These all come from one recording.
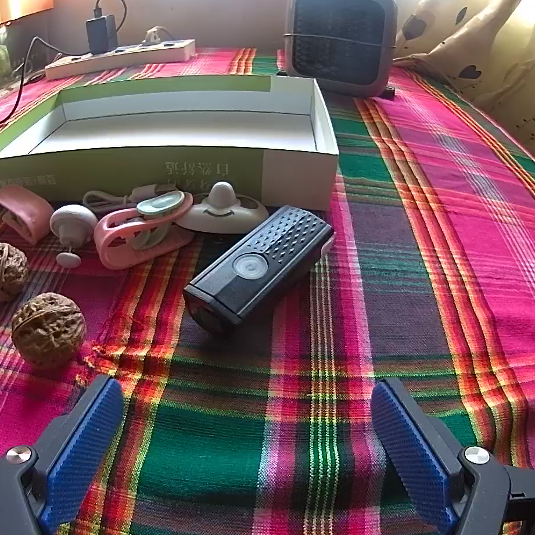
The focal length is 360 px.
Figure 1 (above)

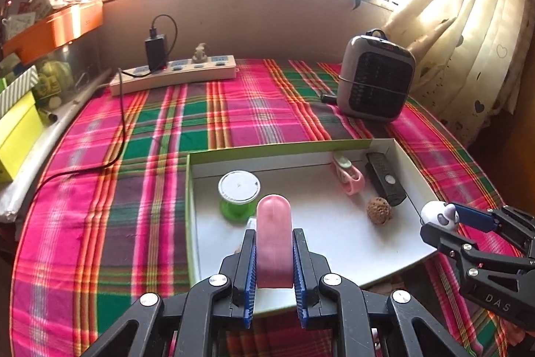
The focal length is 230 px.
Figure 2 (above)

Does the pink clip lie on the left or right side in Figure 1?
Left.
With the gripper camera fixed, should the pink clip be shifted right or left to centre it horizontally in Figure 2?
Left.
